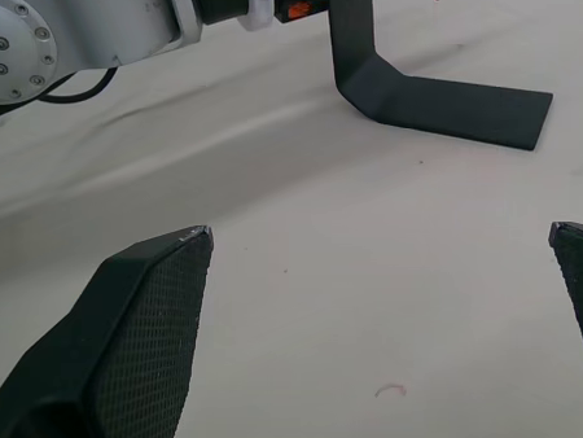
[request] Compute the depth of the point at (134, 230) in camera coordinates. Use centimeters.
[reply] 26.1 cm
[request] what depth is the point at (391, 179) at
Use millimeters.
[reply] 253 mm
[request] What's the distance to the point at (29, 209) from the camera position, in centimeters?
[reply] 29.1 cm
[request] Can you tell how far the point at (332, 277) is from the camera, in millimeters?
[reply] 214 mm
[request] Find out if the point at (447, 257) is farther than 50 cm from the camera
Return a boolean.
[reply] false
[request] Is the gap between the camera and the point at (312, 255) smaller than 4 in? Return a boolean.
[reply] false
